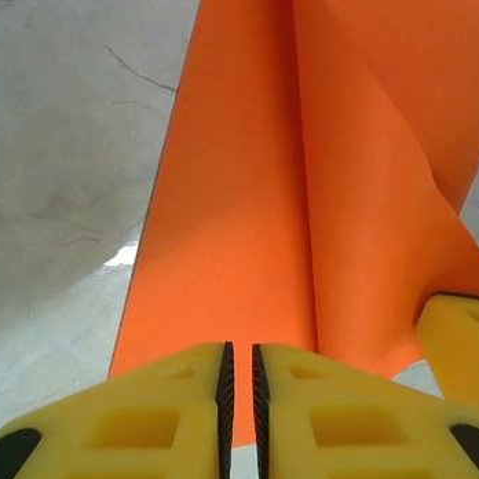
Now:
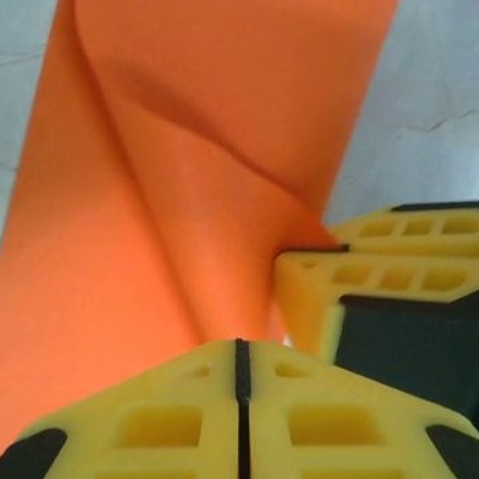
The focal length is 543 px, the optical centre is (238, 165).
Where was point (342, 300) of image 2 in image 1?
moved
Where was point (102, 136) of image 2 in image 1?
[253, 54]
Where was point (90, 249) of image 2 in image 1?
[232, 179]
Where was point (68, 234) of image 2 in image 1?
[212, 161]
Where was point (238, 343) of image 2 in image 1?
on the gripper
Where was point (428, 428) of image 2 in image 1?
on the gripper
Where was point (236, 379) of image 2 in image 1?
on the gripper
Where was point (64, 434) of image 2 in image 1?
on the gripper
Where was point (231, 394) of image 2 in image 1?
on the gripper
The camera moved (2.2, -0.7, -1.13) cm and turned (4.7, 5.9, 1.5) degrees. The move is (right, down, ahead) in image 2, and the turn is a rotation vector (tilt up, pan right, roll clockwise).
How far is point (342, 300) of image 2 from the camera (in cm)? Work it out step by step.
Match in image 1: it moved, so can't triangulate
Depth by eye ≈ 12.8 cm
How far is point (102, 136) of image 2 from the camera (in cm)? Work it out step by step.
Match in image 1: (253, 54)
Lens distortion: small
Corrected for the turn = (253, 54) rotated by (-4.7, -5.9, -1.5) degrees = (195, 100)
Shift in x = 195 - 102 = 93 px
Pixels from centre = 195 - 238 = -43 px
Depth = (focal length × move right - pixels from centre × move ahead) / shift = (543 × 2.2 - (-43) × (-1.13)) / 93 = (1194.6 - 48.59) / 93 = 1146.01 / 93 = 12.3 cm
